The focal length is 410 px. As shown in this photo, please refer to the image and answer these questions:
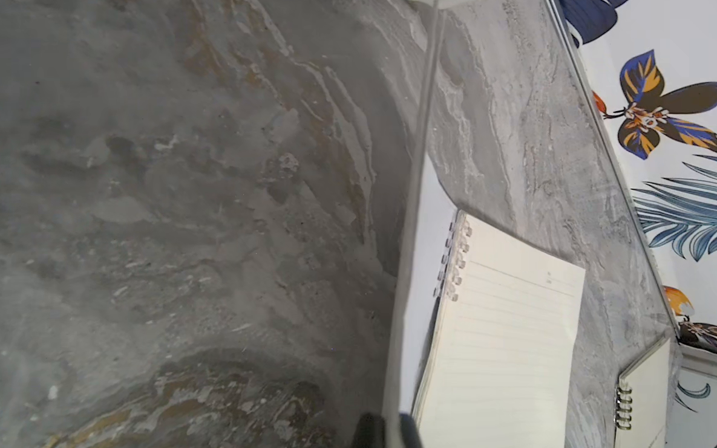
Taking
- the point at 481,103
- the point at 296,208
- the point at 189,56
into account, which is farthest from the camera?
the point at 481,103

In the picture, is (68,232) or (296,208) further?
(296,208)

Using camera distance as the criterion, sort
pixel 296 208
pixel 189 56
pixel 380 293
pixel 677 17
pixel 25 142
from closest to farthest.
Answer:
pixel 25 142
pixel 189 56
pixel 296 208
pixel 380 293
pixel 677 17

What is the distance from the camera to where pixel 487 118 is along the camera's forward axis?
0.27 meters

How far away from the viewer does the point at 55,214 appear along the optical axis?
13.4cm

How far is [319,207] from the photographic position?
7.53 inches

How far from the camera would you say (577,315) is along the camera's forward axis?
0.38m

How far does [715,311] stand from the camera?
0.59 metres

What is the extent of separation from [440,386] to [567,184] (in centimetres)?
20.6

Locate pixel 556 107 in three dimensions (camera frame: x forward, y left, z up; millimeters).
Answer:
(324, -167, 91)

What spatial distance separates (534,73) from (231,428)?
0.29m

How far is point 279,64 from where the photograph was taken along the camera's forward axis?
0.570 feet

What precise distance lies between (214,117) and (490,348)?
0.754ft

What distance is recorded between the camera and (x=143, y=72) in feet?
0.48

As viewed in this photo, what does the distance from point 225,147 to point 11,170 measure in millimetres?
63

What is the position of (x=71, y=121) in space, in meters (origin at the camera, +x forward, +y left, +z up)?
(0.135, 0.090, 0.031)

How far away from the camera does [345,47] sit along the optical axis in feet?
0.63

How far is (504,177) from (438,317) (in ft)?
0.35

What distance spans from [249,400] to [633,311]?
0.48m

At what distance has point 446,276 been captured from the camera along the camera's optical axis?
251 mm

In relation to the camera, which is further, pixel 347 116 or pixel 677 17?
pixel 677 17

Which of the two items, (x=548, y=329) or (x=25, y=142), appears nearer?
(x=25, y=142)

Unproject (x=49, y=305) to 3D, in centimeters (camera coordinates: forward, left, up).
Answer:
(13.5, 9.5, -2.3)
